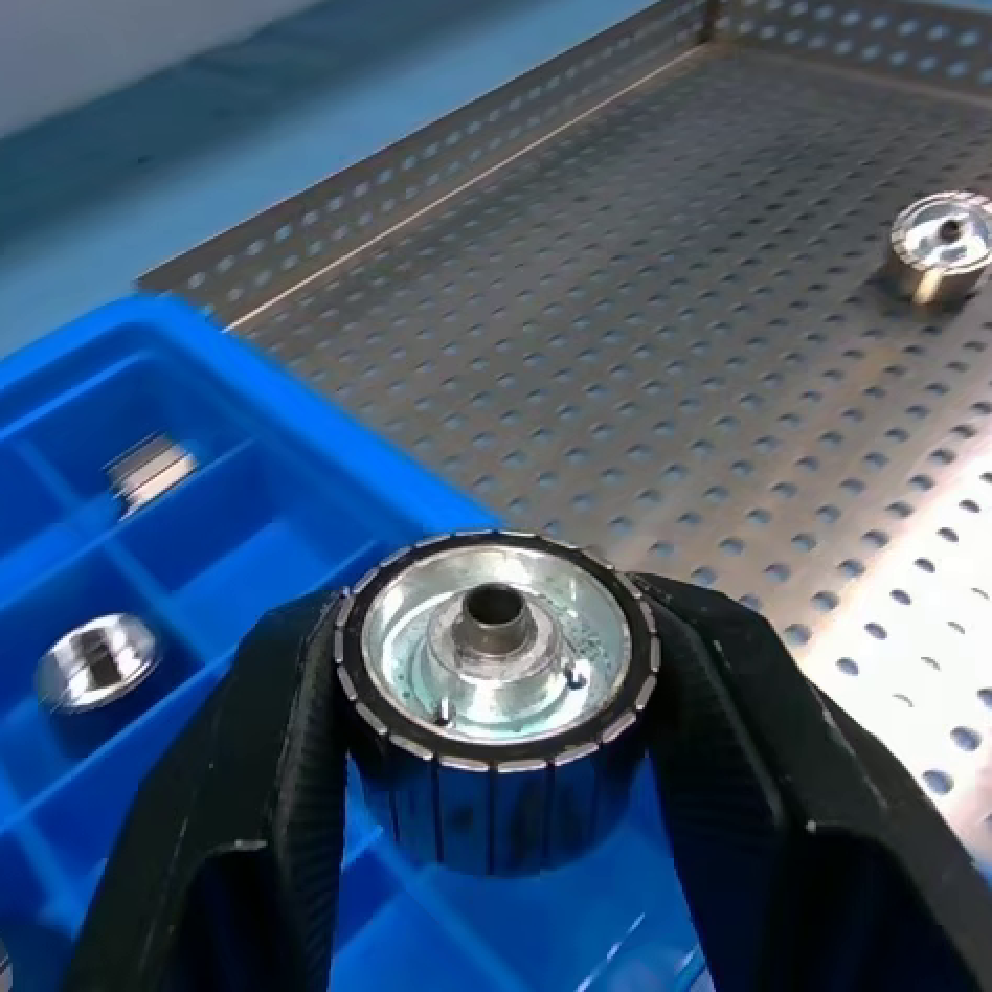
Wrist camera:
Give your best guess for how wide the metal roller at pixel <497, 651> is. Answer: 3.0 cm
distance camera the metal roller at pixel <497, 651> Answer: 8.8 cm
